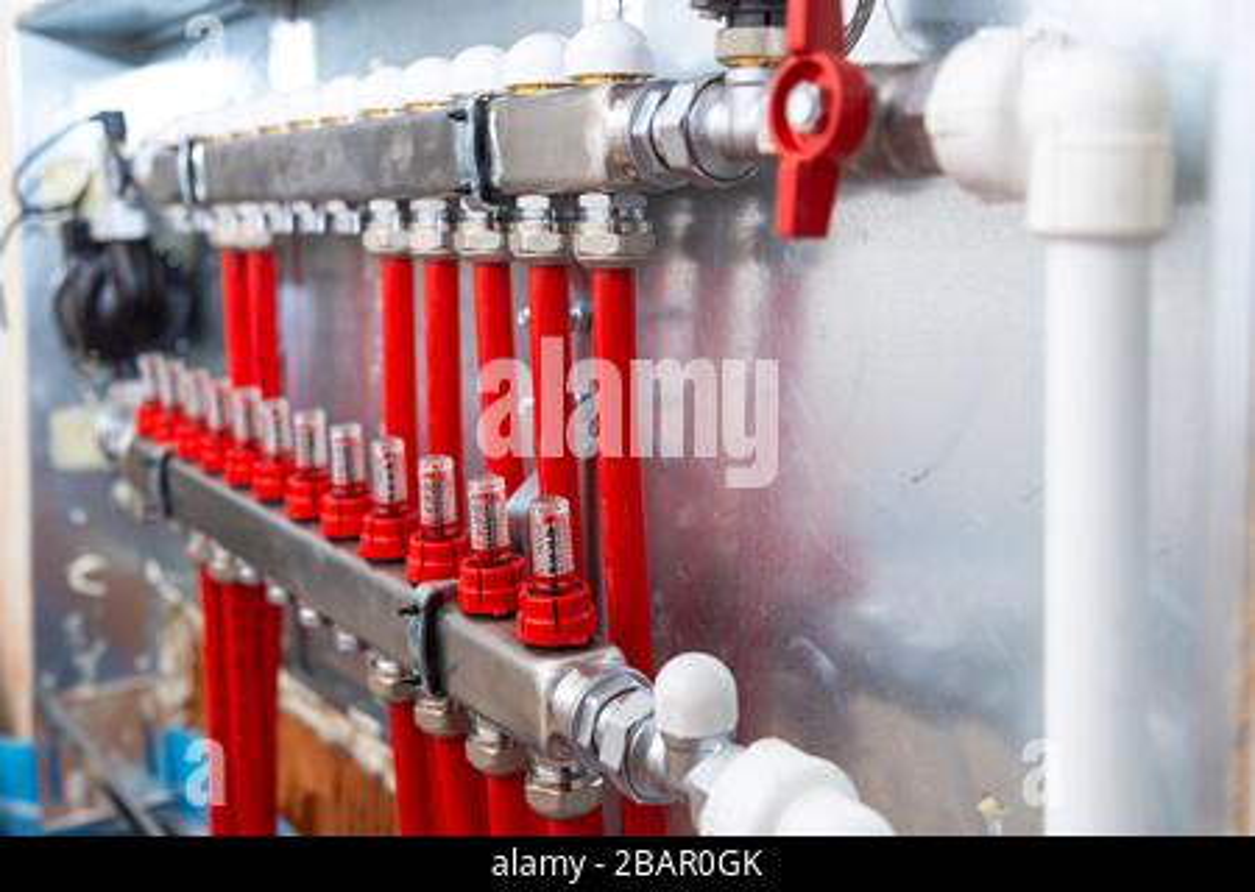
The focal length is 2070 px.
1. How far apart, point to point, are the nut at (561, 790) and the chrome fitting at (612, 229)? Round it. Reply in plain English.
The distance is about 22 centimeters.
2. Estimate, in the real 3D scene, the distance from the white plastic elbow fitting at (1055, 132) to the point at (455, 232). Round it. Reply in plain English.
Best guess: 36 centimeters.
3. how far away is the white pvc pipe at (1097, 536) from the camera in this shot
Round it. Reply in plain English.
Depth: 60 centimeters.
